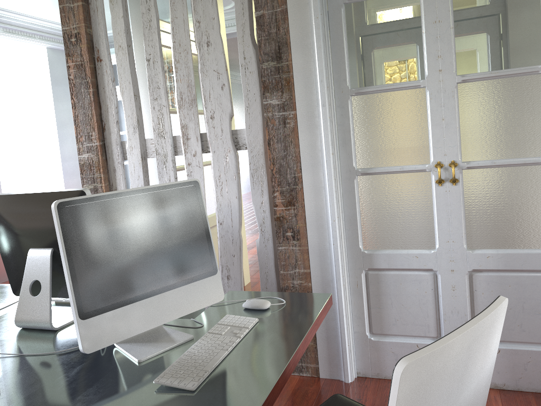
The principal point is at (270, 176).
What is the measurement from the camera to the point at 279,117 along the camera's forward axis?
8.14ft

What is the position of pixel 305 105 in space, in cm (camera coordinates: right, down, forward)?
(18, -37, 243)

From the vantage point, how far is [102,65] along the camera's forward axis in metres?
2.87

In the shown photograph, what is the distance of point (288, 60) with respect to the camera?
2.43 meters

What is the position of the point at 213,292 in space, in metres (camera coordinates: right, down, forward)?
(-0.19, 0.38, 1.54)

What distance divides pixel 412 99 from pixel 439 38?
30cm

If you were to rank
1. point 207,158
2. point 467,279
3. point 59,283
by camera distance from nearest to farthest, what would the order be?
point 59,283 → point 467,279 → point 207,158

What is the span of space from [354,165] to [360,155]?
61 mm

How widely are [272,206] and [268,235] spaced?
0.16 meters

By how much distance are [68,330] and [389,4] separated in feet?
6.55

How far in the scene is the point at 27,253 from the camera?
172 centimetres

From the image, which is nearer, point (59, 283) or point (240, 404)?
point (240, 404)

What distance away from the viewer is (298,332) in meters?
1.43

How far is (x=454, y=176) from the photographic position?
225 cm

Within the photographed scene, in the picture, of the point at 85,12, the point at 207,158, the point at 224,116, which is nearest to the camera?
the point at 224,116

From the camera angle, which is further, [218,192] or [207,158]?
[207,158]

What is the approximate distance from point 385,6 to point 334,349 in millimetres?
1794

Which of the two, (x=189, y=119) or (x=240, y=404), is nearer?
(x=240, y=404)

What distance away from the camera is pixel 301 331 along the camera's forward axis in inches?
56.4

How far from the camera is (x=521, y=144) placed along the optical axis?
216 centimetres

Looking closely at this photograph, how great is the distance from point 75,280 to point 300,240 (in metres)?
1.44

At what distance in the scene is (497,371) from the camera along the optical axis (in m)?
2.29

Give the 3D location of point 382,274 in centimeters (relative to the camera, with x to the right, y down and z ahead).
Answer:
(59, 51, 244)
